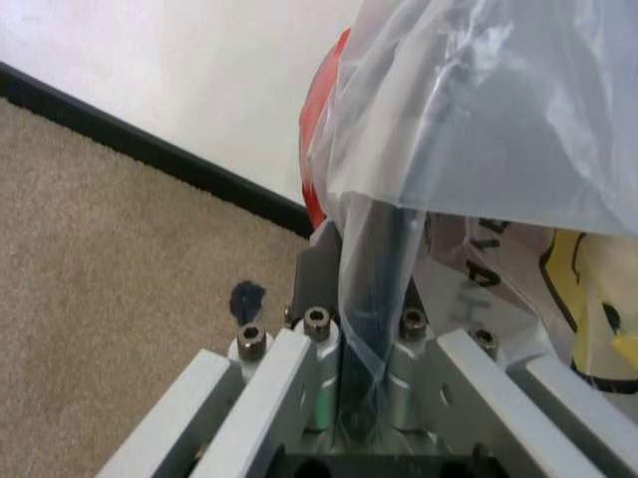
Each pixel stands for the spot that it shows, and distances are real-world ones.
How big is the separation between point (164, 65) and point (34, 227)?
0.24 meters

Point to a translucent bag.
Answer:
(479,111)

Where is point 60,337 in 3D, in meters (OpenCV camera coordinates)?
(-0.308, 0.083, 0.382)

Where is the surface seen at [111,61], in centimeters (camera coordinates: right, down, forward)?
(-28.9, -19.1, 44.6)

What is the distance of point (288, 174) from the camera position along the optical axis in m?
0.52

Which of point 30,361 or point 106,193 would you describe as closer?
point 30,361

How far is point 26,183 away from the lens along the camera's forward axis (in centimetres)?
45.3

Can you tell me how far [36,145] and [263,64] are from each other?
0.37m

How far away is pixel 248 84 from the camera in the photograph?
0.44m

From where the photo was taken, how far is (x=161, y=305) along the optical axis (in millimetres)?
444

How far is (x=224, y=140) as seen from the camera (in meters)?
0.50

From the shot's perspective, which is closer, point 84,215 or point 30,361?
point 30,361

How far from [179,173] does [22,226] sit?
21.0 centimetres

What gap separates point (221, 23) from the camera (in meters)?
0.40

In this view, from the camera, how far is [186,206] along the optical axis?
532 millimetres

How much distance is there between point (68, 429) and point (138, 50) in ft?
1.17

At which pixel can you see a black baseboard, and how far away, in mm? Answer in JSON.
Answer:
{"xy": [149, 149], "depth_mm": 518}

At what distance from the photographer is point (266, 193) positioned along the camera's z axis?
54.7 cm

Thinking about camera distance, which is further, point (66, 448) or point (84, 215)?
point (84, 215)
